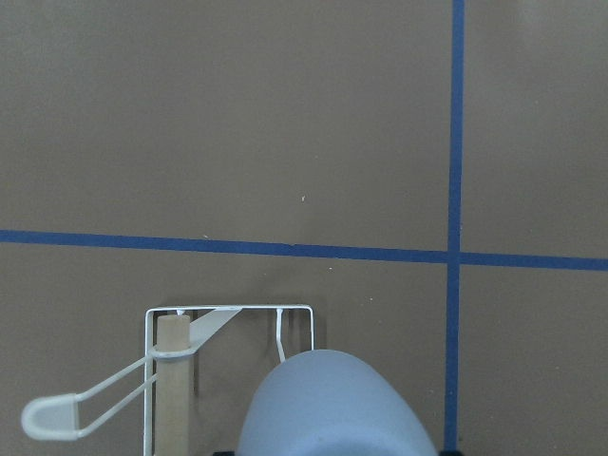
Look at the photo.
(1) Can you tell me which is farther away, the spot at (177,376) or the spot at (485,311)?
Solution: Probably the spot at (485,311).
(2) is the camera less than 0.2m away from the spot at (185,158)
Solution: no
(3) How far would I have to move to get from the spot at (250,53) to the spot at (169,114) in a straight line?
Solution: It's about 0.087m.
(4) Say the depth of the spot at (169,114).
Solution: 0.376m, roughly.
